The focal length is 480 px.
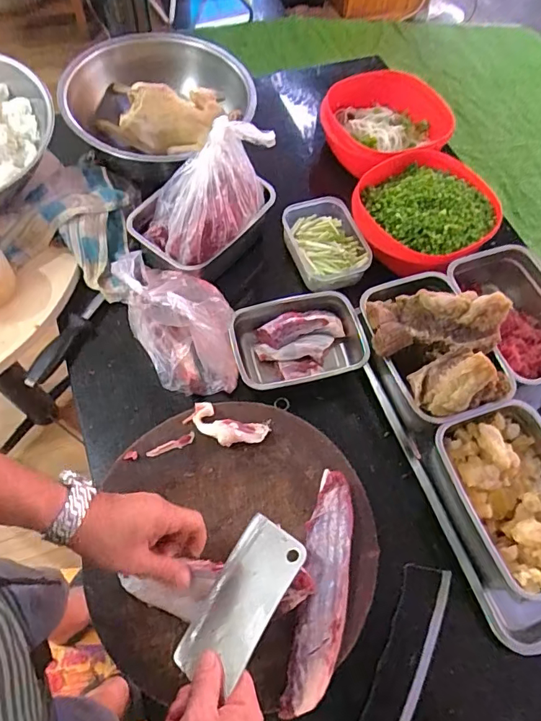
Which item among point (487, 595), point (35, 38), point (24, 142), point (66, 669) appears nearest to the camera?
point (487, 595)

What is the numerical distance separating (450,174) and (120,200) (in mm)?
536

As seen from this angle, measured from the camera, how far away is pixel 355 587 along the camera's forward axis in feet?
1.753

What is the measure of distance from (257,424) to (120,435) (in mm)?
193

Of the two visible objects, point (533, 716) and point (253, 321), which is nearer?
point (533, 716)

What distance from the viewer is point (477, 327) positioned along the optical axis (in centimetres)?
59.8

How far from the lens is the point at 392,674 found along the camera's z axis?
52.9cm

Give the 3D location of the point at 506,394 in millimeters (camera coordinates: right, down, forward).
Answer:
(289, 41, 584)

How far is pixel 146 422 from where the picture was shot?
658 millimetres

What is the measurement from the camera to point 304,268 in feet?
2.446

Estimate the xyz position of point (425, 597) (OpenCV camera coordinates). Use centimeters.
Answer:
(18.5, 28.4, 57.0)

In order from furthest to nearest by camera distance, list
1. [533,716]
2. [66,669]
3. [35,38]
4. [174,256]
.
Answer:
[35,38], [66,669], [174,256], [533,716]

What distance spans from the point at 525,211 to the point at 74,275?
73.03 inches

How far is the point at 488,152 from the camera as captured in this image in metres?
2.092

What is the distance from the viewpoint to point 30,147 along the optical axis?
0.741 metres

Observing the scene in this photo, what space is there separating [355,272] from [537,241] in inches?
57.46

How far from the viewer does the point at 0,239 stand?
0.696m

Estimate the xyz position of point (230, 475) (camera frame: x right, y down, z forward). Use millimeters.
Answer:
(-49, 142, 588)

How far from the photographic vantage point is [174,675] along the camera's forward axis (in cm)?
48.9

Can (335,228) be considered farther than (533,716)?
Yes

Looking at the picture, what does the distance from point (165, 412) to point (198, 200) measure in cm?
29.2

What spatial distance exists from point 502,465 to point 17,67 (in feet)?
2.993

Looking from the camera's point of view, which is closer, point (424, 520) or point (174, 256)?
point (424, 520)
